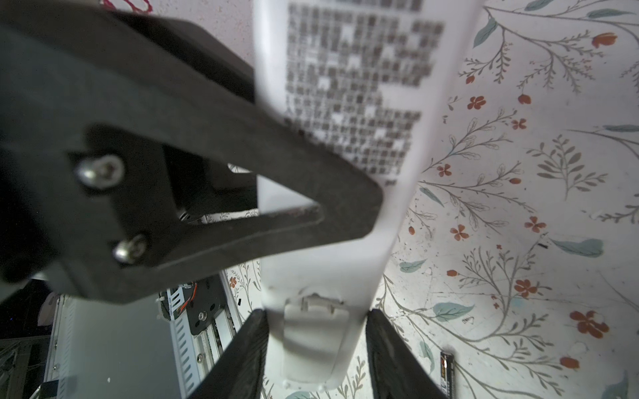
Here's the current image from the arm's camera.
Where is the code sticker located at (352,85) left-right relative to the gripper fingers, and how far? (in cm) Count right as positive. 0.9
Robot: what's my move to the battery cover latch located at (316,302) in my own frame, on all axes? (in cm) Count right and down and forward as positive. [0.1, -1.5, -0.4]
Please estimate the fingertips' distance from the remote control located at (325,273). (in cm) 2.9
wrist view, fingers at the code sticker located at (352,85), up or down? up
